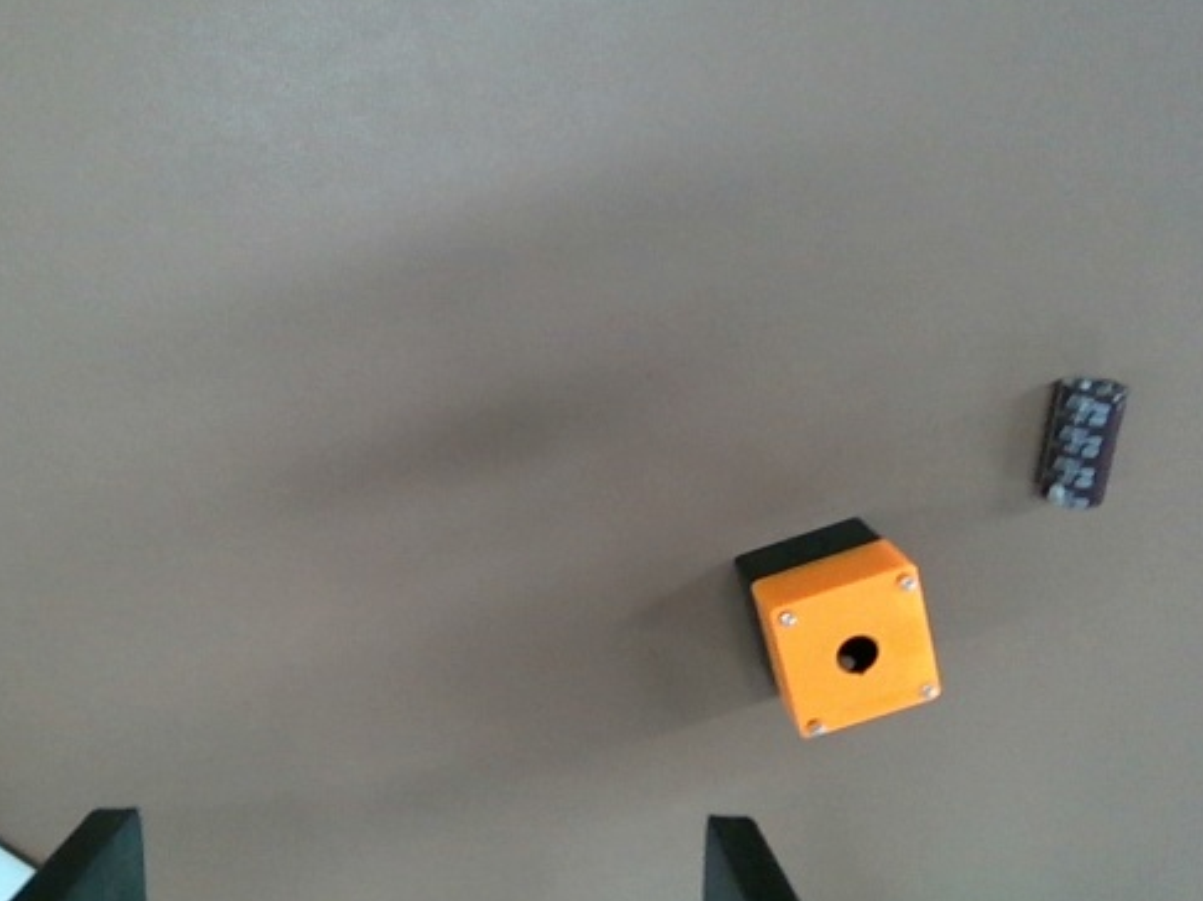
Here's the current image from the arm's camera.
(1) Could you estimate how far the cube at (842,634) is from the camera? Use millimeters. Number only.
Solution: 463
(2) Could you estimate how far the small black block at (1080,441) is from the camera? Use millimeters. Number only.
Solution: 476
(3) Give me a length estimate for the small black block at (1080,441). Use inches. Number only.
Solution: 2.6
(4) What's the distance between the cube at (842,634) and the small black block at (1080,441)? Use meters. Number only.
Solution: 0.157
